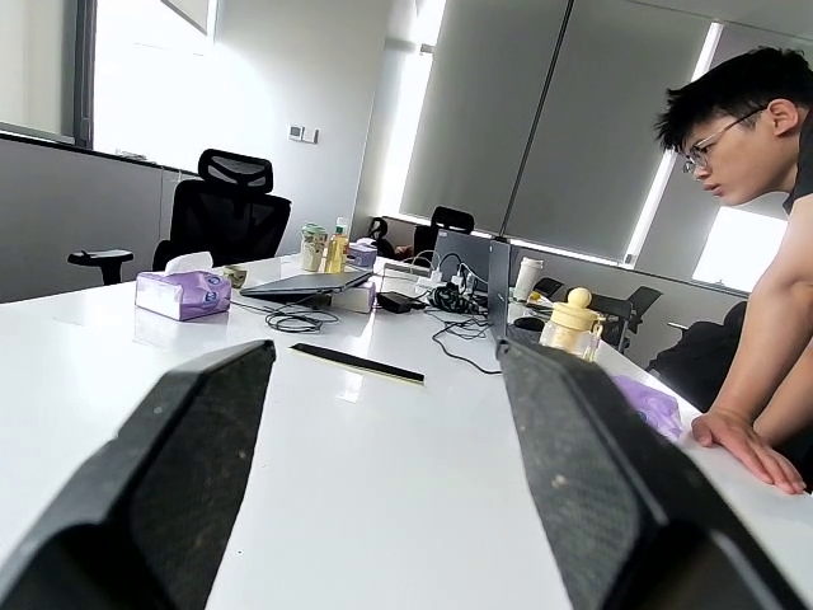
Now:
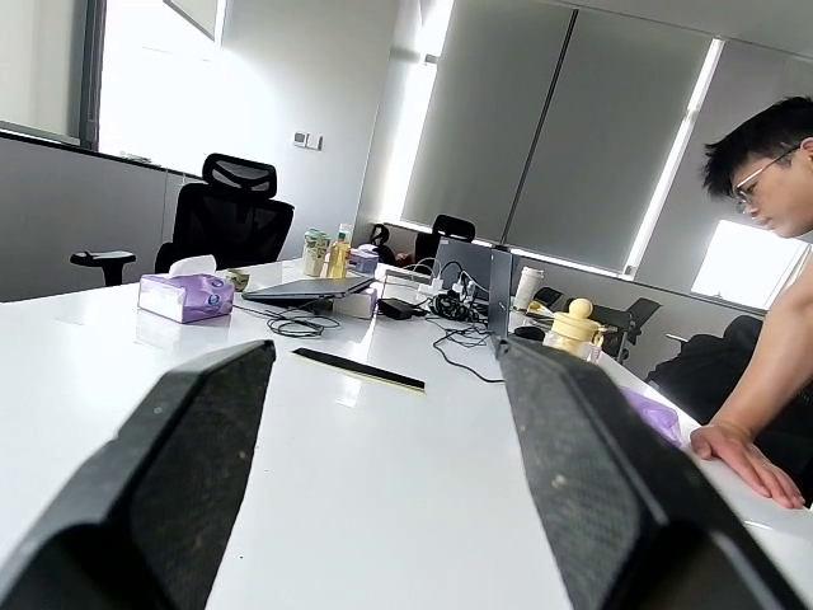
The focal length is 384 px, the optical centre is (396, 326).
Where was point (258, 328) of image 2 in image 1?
[257, 325]
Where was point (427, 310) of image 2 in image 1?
[426, 303]
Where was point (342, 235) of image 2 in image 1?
[339, 229]
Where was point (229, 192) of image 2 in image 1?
[225, 188]
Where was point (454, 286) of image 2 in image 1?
[453, 278]
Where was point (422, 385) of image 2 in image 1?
[422, 378]
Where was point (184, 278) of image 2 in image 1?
[181, 276]
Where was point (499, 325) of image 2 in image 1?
[499, 317]
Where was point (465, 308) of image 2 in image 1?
[464, 300]
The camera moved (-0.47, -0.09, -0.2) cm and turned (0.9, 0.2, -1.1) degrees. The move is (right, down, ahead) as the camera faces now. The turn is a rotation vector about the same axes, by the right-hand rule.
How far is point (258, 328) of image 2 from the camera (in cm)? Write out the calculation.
Match in image 1: (257, 325)
Lens distortion: small
Corrected for the turn = (257, 325) rotated by (-0.9, -0.2, 1.1) degrees = (255, 328)
Parallax in x = 255 - 258 = -3 px, too small to triangulate
Estimated depth: about 68.6 cm
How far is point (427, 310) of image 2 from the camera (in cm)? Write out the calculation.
Match in image 1: (426, 303)
Lens distortion: small
Corrected for the turn = (426, 303) rotated by (-0.9, -0.2, 1.1) degrees = (425, 310)
Parallax in x = 425 - 427 = -2 px, too small to triangulate
Estimated depth: about 110.6 cm
